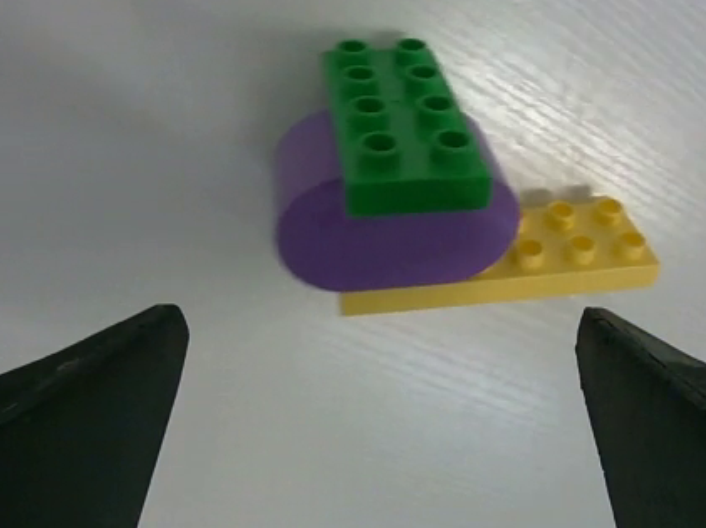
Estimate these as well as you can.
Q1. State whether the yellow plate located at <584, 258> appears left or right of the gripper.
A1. right

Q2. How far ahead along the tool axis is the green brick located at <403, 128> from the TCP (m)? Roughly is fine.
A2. approximately 0.04 m

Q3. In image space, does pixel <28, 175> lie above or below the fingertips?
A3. above

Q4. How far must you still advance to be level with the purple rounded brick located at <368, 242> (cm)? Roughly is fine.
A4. approximately 2 cm

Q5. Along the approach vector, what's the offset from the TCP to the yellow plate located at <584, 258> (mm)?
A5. approximately 37 mm

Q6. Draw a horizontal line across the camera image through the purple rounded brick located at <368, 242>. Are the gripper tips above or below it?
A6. below

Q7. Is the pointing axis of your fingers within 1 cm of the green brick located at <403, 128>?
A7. nope

